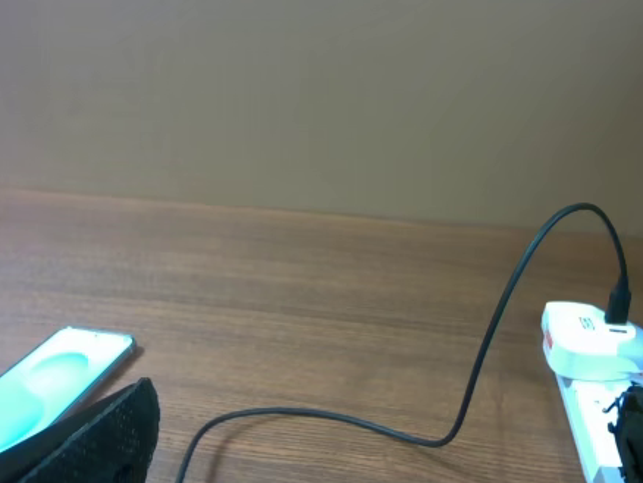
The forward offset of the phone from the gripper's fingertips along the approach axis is 17cm.
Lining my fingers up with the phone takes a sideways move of 25cm to the left.
